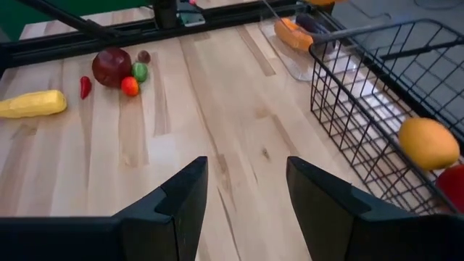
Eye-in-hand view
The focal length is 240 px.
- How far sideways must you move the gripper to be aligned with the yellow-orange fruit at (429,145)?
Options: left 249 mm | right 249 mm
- right 249 mm
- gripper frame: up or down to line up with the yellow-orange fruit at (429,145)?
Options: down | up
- down
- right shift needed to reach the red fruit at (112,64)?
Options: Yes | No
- No
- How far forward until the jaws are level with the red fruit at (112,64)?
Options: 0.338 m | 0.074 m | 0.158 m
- 0.338 m
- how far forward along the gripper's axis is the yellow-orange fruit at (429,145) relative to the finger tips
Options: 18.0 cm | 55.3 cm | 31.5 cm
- 18.0 cm
